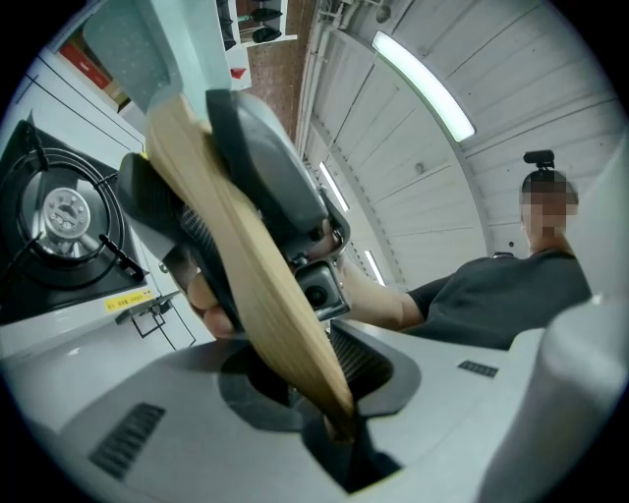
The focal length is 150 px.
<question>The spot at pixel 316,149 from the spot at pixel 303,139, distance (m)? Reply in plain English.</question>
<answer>The spot at pixel 316,149 and the spot at pixel 303,139 are 0.50 m apart.</answer>
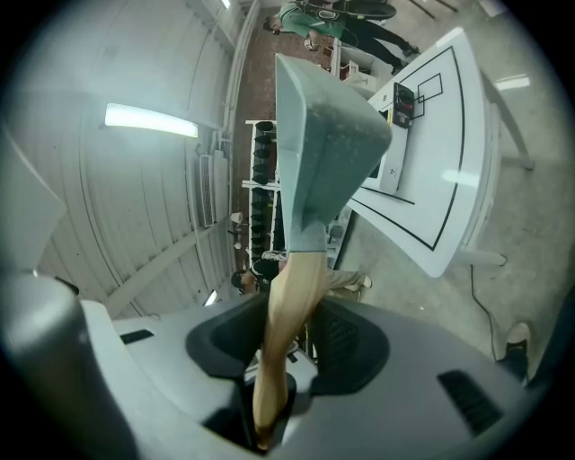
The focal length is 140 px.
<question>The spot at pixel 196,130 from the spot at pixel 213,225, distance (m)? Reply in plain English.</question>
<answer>The spot at pixel 196,130 and the spot at pixel 213,225 are 1.83 m apart.</answer>
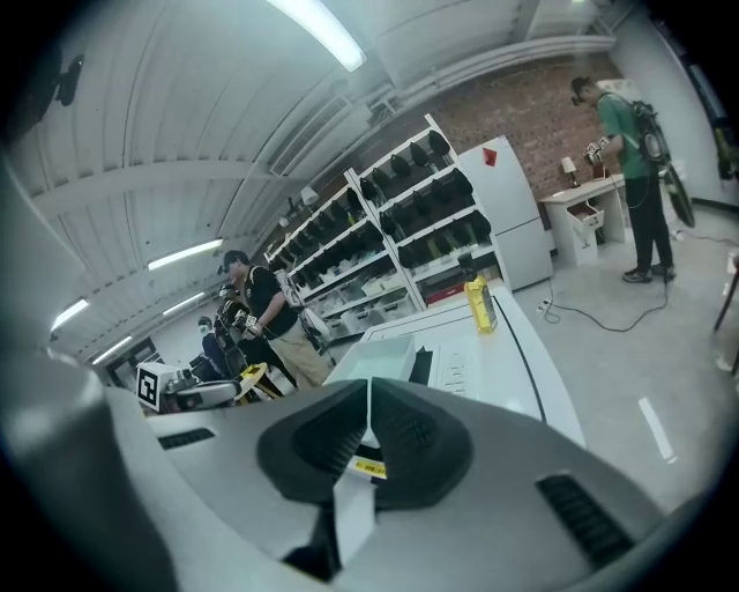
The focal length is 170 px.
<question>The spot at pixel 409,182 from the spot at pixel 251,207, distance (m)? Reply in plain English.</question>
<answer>The spot at pixel 409,182 and the spot at pixel 251,207 are 2.73 m apart.</answer>
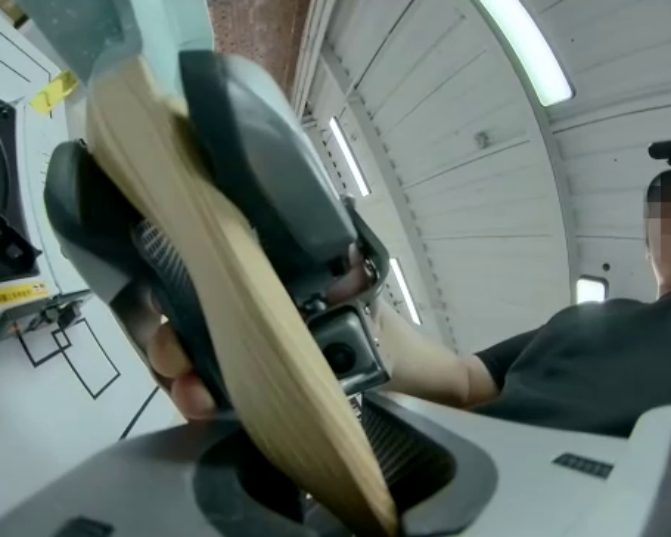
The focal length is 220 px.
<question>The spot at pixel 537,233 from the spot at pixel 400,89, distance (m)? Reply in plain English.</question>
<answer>The spot at pixel 537,233 and the spot at pixel 400,89 are 1.99 m apart.</answer>
